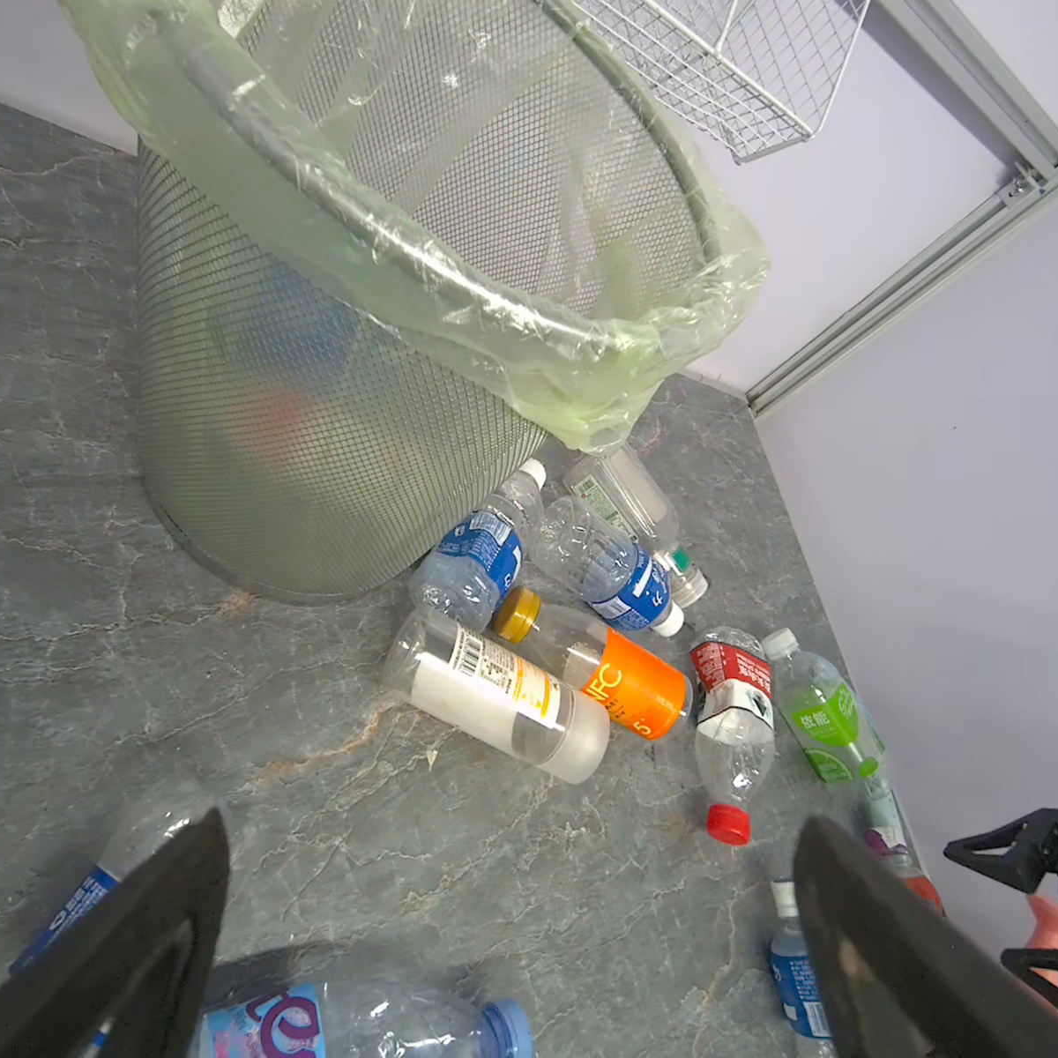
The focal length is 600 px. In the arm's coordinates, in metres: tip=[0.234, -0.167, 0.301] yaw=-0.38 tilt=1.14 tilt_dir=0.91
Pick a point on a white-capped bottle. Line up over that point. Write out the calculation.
White-capped bottle: at (581, 548)
Going straight down, the gripper lands at: (183, 929)
Offset right in the image: about 0.218 m
Offset up in the image: about 0.238 m
Image right, in the arm's axes = (cos(yaw), sin(yaw)) = (cos(-0.38), sin(-0.38)) = (0.929, -0.371)
Image up, in the arm's axes = (-sin(yaw), cos(yaw)) = (0.371, 0.929)
Move = offset right * image right + offset up * image up = 0.218 * (0.929, -0.371) + 0.238 * (0.371, 0.929) = (0.291, 0.140) m
Target = tip + move = (0.234, -0.167) + (0.291, 0.140) = (0.525, -0.027) m
Length of the move = sqrt(0.291^2 + 0.140^2) = 0.323 m
Lined up to begin with (within 0.02 m)? 0.323 >= 0.02, so no
